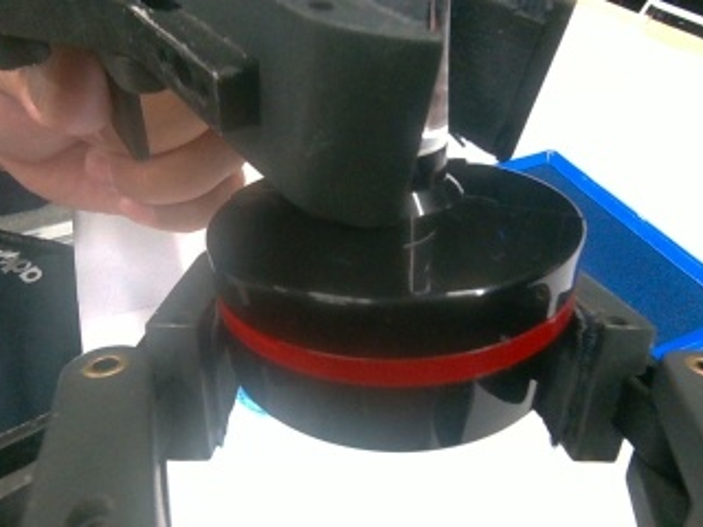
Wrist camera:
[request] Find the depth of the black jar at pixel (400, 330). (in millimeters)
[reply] Around 65 millimeters.
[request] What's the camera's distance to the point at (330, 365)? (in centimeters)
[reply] Around 6.8 centimeters.
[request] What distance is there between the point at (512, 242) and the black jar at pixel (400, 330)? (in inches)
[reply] Around 0.9 inches.
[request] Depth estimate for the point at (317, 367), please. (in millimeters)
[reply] Around 69 millimeters.
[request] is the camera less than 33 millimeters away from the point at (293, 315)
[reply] No.
